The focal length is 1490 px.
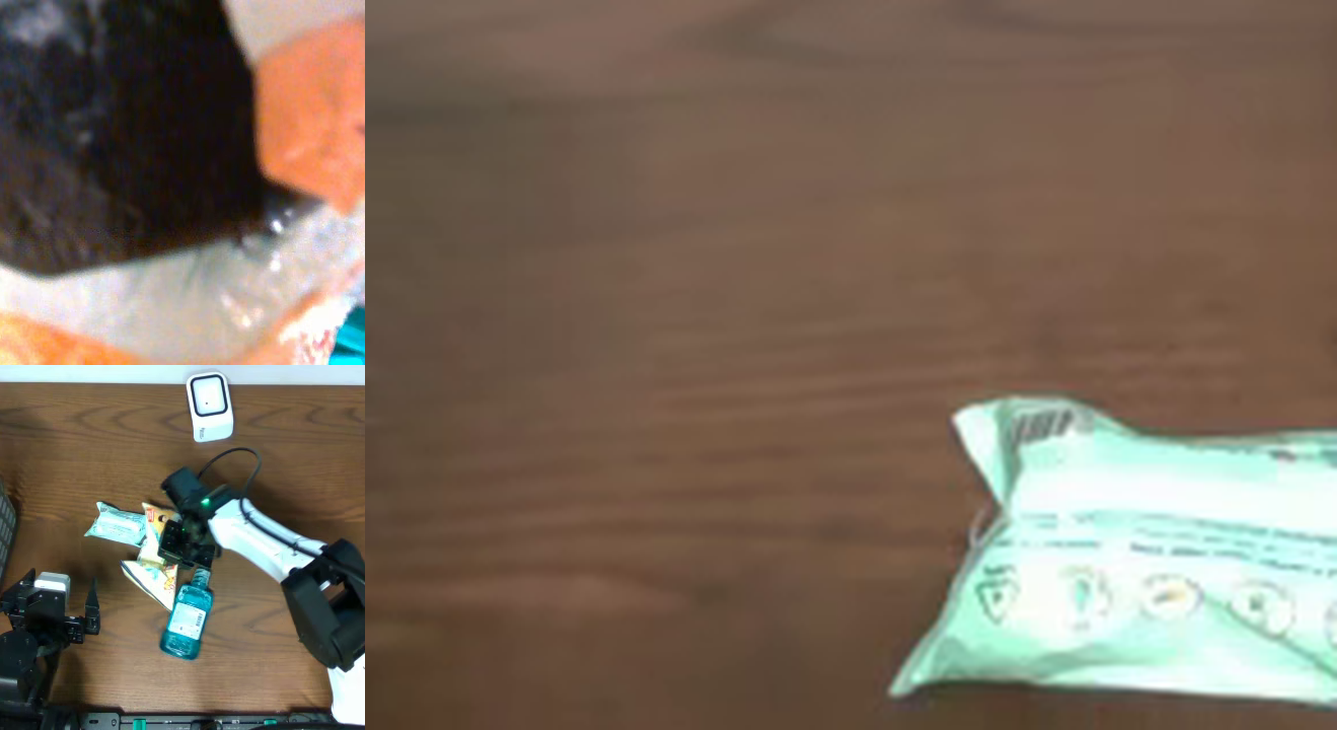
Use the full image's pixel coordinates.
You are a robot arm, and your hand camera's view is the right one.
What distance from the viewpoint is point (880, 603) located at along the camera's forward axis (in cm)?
34.4

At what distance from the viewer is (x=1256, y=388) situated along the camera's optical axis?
375mm

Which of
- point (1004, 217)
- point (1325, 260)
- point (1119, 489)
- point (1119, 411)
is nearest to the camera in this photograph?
point (1119, 489)

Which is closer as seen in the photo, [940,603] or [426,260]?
[940,603]

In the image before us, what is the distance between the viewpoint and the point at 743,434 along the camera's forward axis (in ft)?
1.279

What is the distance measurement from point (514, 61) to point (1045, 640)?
318mm

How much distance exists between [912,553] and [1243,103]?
201 mm

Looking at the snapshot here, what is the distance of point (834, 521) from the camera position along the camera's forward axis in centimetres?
36.4

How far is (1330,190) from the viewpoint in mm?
426

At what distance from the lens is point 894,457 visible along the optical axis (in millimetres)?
376

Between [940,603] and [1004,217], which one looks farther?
[1004,217]

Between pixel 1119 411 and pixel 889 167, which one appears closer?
pixel 1119 411

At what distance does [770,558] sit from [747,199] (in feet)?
0.465

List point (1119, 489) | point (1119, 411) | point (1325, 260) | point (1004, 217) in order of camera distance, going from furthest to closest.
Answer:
point (1004, 217)
point (1325, 260)
point (1119, 411)
point (1119, 489)

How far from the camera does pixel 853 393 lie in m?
0.396

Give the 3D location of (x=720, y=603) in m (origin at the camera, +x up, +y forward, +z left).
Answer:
(-0.056, 0.351, 0.030)

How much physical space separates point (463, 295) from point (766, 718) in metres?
0.182

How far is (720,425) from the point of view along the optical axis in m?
0.392

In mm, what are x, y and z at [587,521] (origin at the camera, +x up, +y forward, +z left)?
(-39, 375, 65)

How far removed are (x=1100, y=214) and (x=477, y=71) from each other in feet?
0.777

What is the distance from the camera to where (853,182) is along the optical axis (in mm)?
461

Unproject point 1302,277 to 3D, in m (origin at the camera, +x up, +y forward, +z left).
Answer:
(0.024, 0.402, -0.124)

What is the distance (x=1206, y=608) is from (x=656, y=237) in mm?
216
